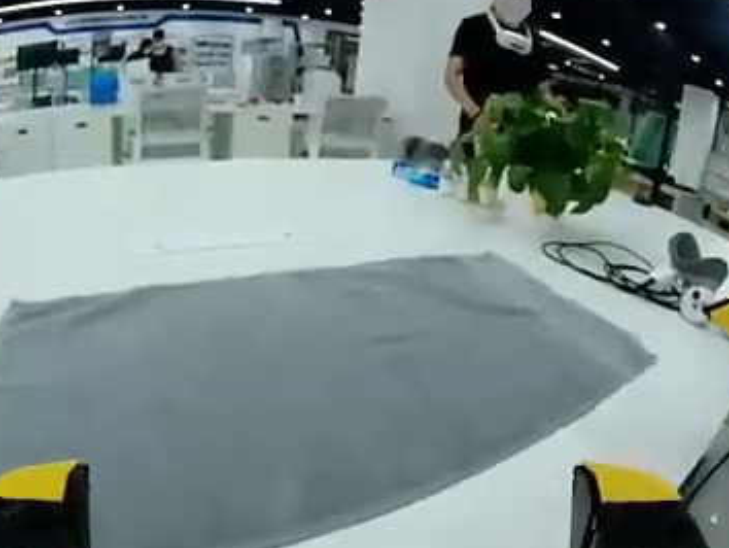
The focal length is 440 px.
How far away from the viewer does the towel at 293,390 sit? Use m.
0.352 m
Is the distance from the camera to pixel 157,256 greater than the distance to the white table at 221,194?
no
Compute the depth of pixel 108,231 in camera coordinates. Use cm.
59.9 cm
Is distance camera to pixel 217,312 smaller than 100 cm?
yes
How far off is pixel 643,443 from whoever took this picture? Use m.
0.325 m
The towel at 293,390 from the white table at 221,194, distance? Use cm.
58.6 cm
